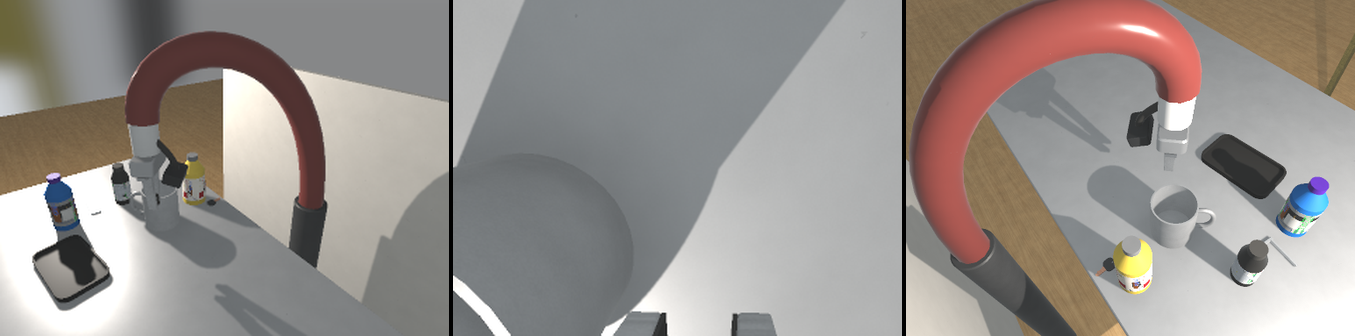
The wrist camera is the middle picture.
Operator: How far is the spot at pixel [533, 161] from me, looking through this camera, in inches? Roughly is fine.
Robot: Depth: 7 in.
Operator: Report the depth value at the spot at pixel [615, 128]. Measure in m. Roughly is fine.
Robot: About 0.19 m.
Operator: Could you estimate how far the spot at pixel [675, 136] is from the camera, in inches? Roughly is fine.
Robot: Estimated at 7 in.
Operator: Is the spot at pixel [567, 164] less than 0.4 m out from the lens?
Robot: yes
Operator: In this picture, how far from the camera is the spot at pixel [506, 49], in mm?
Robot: It's roughly 187 mm from the lens.
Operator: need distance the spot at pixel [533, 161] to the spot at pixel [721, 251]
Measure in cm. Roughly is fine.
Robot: About 9 cm.
